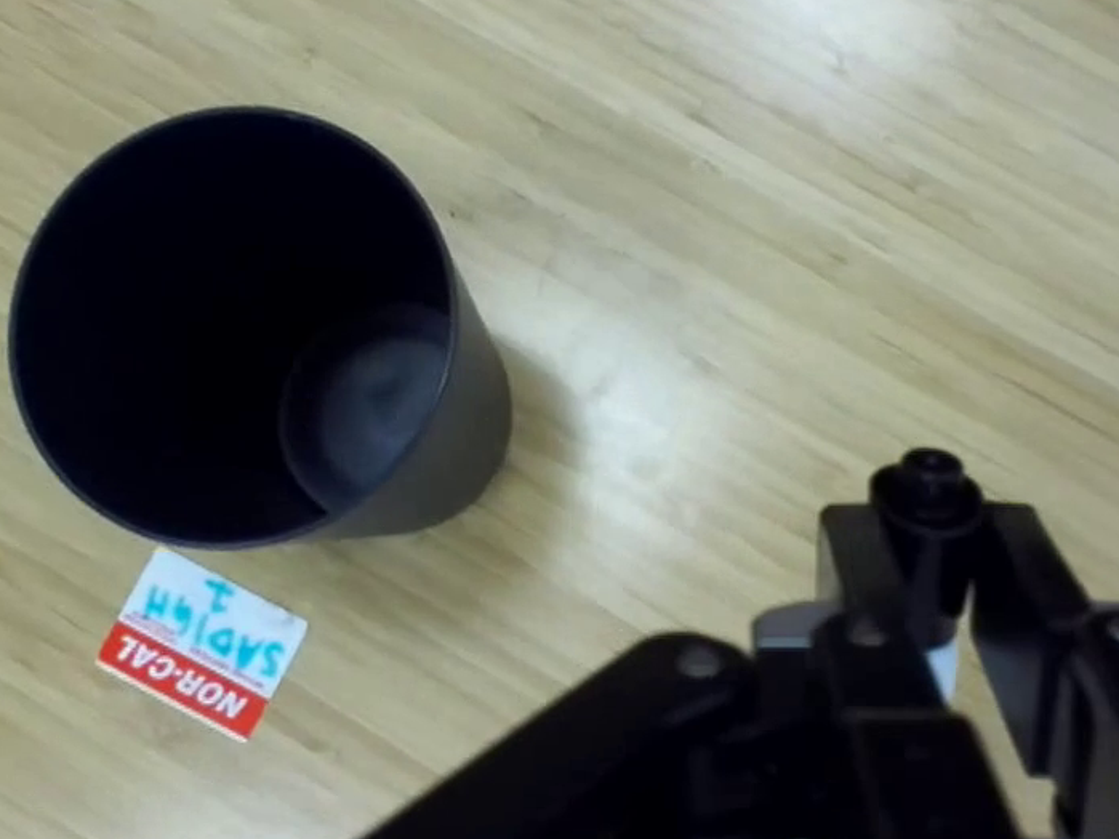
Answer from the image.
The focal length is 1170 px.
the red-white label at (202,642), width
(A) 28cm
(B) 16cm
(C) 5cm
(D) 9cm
C

